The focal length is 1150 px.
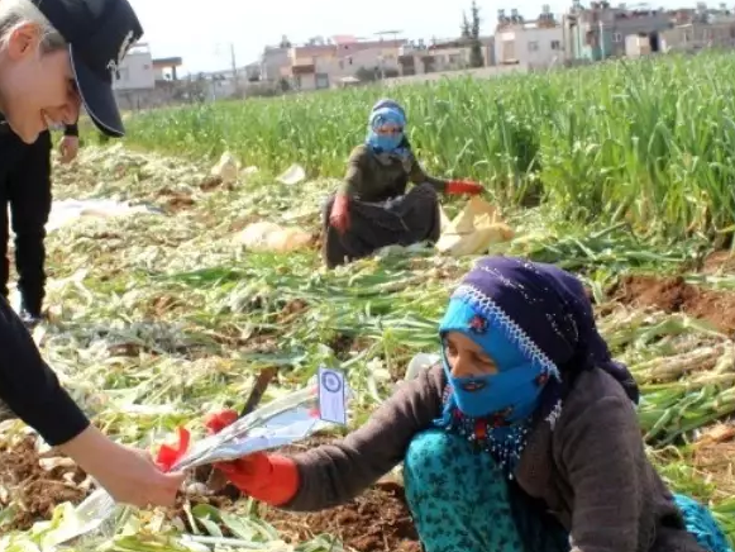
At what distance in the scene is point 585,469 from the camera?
2014 mm

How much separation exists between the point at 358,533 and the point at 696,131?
379cm

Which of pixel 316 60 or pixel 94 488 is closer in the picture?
pixel 94 488

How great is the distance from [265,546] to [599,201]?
181 inches

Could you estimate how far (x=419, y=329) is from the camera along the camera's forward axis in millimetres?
4252

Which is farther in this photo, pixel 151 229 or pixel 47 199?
pixel 151 229

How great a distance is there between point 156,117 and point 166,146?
15.4 feet

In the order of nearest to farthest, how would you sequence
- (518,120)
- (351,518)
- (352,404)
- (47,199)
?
(351,518) → (352,404) → (47,199) → (518,120)

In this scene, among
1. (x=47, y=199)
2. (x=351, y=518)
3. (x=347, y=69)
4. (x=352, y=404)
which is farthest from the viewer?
(x=347, y=69)

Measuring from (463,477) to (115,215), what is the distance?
7.17m

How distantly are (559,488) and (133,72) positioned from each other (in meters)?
61.0

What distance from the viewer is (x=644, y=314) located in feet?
14.7

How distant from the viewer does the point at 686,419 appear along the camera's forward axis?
3.49m

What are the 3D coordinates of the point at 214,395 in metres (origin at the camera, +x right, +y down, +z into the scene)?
(-0.51, 0.40, 3.85)

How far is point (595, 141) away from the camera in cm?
685

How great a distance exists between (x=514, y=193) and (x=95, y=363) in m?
4.14

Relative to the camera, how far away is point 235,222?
896 cm

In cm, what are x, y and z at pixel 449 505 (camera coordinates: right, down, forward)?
(16, 44, 223)

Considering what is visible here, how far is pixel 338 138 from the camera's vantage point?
1158 centimetres

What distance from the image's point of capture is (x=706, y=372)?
12.5 feet

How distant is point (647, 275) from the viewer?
17.1ft

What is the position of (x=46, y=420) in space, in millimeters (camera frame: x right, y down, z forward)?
(-499, 225, 1776)
